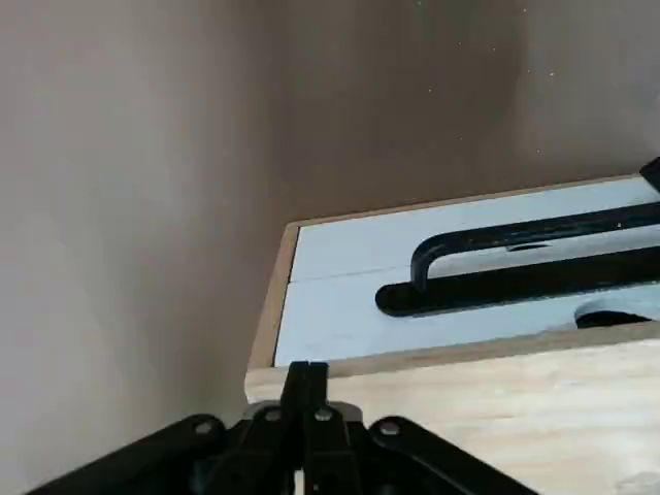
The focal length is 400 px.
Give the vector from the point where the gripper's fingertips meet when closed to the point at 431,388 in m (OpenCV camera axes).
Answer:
(0.053, 0.009, 0.021)

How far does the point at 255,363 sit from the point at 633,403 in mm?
175

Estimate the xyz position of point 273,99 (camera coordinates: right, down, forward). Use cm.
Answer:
(-4.6, -12.3, 31.8)

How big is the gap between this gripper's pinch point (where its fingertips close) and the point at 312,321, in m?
0.062

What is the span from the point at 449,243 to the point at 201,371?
1.104 ft

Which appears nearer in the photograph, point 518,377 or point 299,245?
point 518,377

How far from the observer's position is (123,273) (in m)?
0.384

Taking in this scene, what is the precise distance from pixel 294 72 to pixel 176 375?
0.334m

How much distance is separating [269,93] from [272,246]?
0.133 m

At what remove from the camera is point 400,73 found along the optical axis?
0.310 m

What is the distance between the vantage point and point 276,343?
0.205 m

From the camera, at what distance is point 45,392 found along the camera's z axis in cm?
44.7

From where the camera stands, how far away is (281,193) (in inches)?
13.81

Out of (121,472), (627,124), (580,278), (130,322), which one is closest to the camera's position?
(121,472)

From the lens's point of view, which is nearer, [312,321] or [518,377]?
[518,377]

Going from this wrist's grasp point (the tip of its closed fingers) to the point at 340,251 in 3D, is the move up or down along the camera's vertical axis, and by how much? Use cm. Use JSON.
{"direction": "up", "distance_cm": 5.2}

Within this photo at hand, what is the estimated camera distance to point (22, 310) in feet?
1.317

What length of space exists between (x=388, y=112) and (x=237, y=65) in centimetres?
12.4

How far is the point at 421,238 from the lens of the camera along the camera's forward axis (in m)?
0.290

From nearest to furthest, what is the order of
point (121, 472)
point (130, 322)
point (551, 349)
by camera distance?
point (121, 472)
point (551, 349)
point (130, 322)

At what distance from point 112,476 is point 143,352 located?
376 millimetres

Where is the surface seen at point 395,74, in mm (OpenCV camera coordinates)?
(50, -139, 311)

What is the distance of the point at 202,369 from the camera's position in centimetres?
43.3

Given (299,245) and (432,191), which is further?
(432,191)

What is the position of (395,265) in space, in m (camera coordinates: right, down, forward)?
(0.041, 0.008, 0.258)

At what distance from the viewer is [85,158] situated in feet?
1.108

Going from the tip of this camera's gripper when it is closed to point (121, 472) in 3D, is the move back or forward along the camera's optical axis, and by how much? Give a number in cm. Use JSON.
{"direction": "back", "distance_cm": 7.0}
